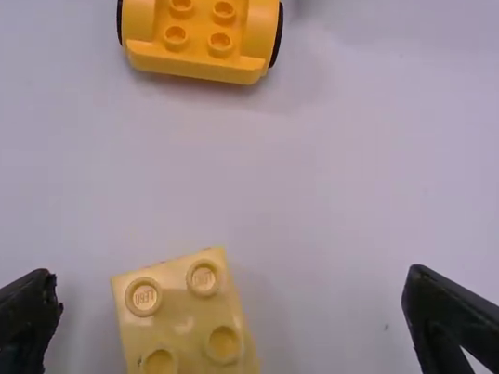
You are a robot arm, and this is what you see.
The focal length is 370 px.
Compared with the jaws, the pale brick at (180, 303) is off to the left.
